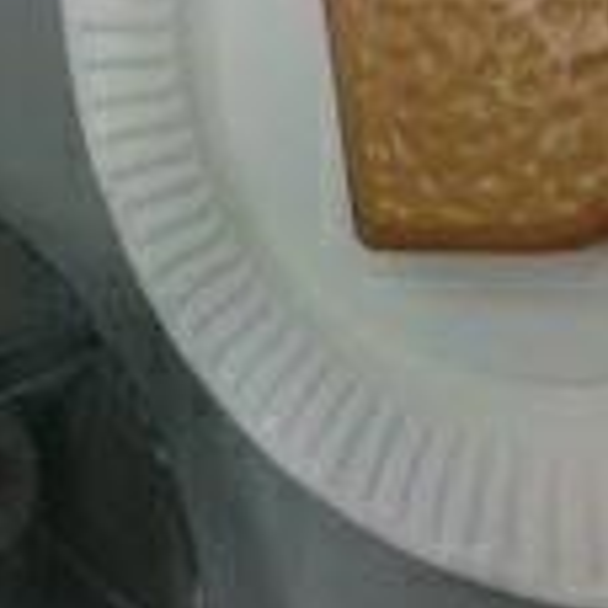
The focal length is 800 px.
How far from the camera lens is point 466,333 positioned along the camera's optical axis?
18.0 centimetres

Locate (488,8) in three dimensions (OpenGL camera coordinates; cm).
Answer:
(3.2, 5.1, -14.2)

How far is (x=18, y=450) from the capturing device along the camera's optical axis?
300 mm

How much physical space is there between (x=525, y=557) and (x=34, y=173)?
19.1 cm

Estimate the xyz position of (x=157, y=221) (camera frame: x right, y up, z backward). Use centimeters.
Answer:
(-3.8, 2.1, -21.3)

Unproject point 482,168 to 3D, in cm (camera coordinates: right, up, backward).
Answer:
(3.3, 2.5, -15.0)

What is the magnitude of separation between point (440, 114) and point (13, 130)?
0.17 meters

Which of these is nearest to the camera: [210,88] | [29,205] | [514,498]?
[514,498]

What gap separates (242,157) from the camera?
204mm

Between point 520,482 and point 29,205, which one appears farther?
point 29,205

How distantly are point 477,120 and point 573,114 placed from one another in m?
0.02

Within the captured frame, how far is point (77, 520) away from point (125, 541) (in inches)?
0.97

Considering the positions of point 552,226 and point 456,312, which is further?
point 456,312

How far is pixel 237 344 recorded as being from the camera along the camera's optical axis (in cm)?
20.8

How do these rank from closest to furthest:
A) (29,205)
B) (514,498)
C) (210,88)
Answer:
(514,498) → (210,88) → (29,205)

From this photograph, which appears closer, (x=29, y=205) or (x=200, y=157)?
(x=200, y=157)

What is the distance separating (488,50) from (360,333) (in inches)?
2.94

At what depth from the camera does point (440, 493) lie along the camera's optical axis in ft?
0.59

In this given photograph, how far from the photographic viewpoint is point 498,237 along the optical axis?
0.15 meters

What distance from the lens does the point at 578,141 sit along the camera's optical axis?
0.454 ft

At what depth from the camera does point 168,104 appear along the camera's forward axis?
0.21 meters

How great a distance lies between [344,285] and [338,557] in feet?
0.28

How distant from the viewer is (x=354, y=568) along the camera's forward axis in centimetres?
22.7
